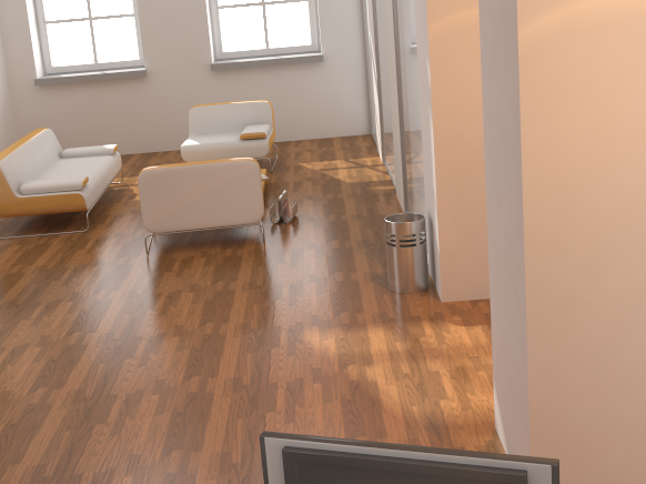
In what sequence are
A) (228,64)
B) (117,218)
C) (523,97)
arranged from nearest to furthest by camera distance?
(523,97)
(117,218)
(228,64)

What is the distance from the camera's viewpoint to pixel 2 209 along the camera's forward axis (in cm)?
812

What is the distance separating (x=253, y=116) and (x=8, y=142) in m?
3.11

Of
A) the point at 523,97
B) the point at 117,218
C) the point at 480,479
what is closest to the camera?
the point at 480,479

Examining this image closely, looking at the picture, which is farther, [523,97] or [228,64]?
[228,64]

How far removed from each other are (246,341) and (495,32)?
2.58m

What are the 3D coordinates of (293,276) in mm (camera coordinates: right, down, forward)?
(-198, 232, 6575)

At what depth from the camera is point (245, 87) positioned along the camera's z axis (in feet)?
38.3

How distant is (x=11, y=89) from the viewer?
1161cm

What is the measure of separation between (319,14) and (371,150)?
73.3 inches

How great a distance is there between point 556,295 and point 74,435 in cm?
233

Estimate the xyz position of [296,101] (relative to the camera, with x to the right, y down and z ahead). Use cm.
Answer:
(-31, -168, 1173)

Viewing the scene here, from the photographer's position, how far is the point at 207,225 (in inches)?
289

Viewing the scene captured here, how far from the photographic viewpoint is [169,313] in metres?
6.04

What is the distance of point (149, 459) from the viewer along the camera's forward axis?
4226 mm

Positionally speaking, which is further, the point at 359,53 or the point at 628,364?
the point at 359,53

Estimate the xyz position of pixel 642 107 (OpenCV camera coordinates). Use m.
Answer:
(1.03, -0.44, 3.23)

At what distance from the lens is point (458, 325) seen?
5.49 m

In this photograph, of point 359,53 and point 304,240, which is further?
point 359,53

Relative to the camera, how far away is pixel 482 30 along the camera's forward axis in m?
3.78

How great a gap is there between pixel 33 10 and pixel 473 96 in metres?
7.72

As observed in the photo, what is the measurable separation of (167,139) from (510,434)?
8.54 meters

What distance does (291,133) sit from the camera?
466 inches
